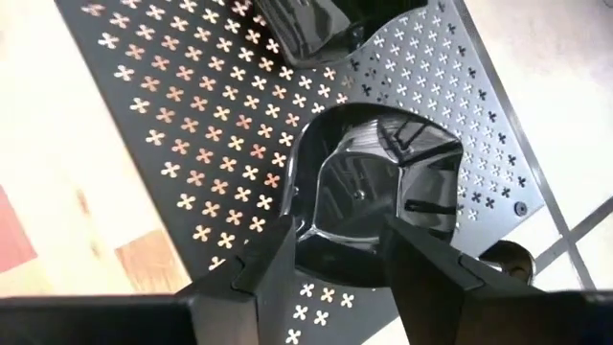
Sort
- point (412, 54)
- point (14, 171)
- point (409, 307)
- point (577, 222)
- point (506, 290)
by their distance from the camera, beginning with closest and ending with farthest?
point (506, 290)
point (409, 307)
point (412, 54)
point (14, 171)
point (577, 222)

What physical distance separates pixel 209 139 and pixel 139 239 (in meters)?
0.16

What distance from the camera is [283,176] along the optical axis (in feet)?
0.51

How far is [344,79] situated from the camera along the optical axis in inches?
6.90

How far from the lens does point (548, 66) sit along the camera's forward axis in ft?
5.47

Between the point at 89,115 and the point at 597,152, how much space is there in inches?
89.31

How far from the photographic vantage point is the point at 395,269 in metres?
0.09

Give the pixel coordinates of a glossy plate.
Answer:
(377, 187)

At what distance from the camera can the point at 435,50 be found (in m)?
0.20

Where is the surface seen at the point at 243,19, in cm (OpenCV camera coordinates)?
(-3.6, -7.9, 16.1)

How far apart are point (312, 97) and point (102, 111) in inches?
7.67

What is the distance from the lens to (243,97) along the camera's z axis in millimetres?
155

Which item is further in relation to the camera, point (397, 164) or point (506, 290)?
point (397, 164)

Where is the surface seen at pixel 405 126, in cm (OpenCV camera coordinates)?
(4.3, -2.1, 14.5)

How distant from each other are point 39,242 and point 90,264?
38 mm

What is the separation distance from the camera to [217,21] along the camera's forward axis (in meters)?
0.16

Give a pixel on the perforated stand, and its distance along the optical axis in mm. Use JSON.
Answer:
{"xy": [192, 125], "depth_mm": 146}

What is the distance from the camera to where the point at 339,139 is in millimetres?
139

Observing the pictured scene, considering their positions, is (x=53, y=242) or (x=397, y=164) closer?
(x=397, y=164)
